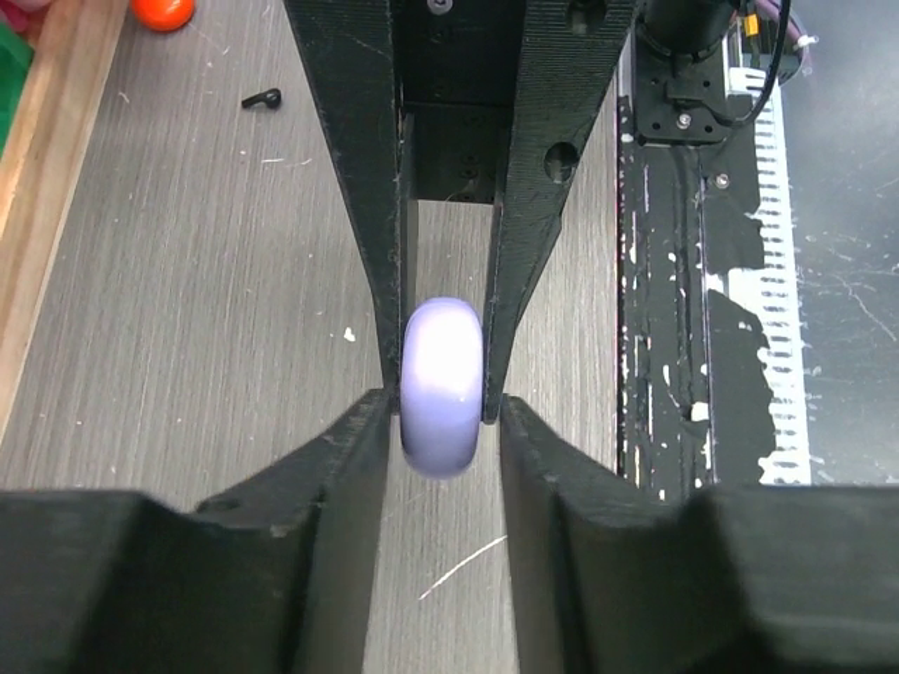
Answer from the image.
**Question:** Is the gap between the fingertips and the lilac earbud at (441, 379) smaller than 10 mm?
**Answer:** nope

